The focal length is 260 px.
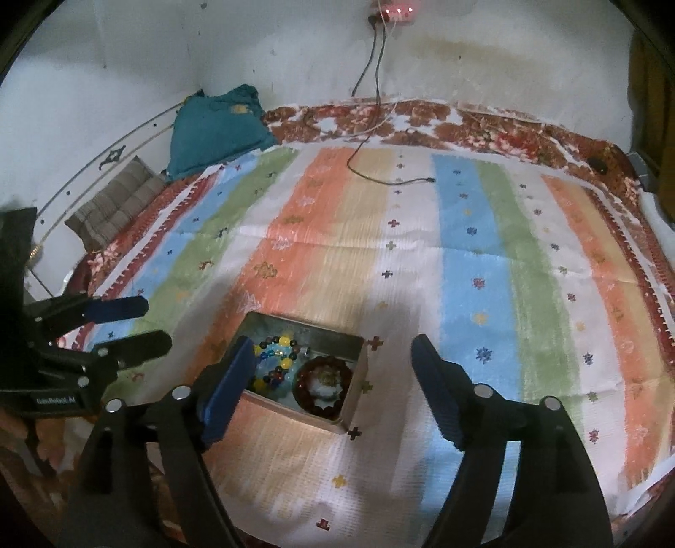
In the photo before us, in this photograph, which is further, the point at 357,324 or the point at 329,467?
the point at 357,324

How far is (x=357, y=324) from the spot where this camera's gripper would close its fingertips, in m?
0.208

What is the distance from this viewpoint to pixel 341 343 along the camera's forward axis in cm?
26.8

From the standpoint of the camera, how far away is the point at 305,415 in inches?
8.03

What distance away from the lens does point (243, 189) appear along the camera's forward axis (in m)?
0.612

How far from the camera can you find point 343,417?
209mm

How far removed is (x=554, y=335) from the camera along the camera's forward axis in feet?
0.877

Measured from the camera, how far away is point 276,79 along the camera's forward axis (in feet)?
2.891

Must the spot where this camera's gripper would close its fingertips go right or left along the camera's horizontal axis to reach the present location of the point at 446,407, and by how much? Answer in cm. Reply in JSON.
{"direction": "right", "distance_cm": 3.4}

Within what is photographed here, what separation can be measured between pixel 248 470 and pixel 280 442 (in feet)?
0.164

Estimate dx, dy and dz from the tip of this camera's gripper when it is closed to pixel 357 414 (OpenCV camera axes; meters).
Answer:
(0.021, 0.114, 0.124)

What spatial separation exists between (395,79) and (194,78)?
0.978m

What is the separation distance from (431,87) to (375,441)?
1092mm

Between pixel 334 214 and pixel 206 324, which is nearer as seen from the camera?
pixel 206 324

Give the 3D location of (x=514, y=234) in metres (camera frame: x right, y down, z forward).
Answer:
(0.331, -0.077, 0.399)

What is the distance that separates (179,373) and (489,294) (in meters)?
0.455

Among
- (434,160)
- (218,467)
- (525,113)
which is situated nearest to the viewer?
(218,467)

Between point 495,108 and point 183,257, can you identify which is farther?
point 495,108

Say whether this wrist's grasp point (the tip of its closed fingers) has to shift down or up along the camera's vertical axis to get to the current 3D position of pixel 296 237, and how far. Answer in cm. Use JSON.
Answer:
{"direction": "up", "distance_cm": 10.6}

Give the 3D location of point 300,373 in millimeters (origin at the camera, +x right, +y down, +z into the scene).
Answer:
(-43, 115, 291)

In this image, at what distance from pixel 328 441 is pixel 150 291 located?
0.425 meters

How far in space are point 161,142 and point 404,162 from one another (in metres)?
1.009

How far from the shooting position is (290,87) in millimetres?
905

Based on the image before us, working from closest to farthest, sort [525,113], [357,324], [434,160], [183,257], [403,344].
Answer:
1. [403,344]
2. [357,324]
3. [183,257]
4. [434,160]
5. [525,113]

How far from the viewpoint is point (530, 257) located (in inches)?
14.14

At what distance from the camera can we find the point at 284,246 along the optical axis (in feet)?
1.463

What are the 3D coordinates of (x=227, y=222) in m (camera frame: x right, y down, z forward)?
(-0.237, -0.116, 0.519)
